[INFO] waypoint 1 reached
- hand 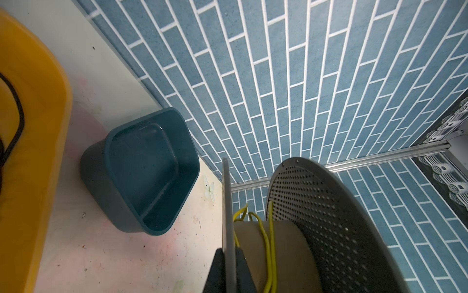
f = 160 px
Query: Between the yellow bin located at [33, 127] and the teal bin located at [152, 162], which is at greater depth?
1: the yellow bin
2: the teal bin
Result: 2
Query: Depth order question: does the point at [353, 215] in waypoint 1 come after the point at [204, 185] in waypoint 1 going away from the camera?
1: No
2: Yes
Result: 1
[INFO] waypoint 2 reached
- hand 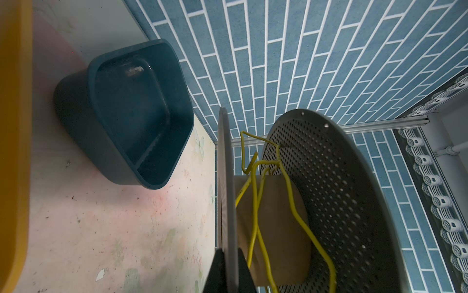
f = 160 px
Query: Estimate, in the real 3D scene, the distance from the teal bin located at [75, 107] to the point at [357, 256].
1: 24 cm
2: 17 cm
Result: 1
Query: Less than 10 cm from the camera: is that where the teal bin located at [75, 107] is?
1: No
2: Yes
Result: 1
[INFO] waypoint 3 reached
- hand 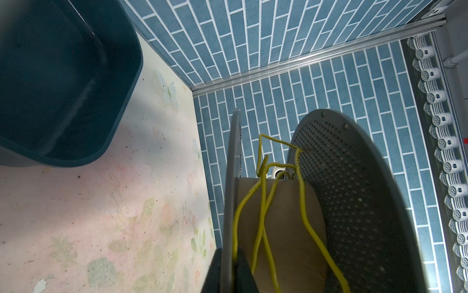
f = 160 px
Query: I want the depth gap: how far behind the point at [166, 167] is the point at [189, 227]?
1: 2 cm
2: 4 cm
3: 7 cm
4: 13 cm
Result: 3
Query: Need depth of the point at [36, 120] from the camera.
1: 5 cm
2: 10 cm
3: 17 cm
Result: 3
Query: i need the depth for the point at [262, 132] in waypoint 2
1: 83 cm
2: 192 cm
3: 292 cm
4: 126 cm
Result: 1
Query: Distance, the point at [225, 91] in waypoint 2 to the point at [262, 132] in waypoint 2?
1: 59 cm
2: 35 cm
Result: 2
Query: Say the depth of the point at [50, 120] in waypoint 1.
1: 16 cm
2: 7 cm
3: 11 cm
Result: 1
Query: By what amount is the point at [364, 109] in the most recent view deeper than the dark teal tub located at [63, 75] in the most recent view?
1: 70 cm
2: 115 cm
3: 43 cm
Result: 3
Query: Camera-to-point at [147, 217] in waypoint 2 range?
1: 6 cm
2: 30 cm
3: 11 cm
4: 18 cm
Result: 2
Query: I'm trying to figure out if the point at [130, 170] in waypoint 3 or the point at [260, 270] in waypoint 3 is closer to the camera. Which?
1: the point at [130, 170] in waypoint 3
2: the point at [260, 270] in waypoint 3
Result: 2
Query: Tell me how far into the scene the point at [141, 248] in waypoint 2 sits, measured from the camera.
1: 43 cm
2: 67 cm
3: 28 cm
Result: 3
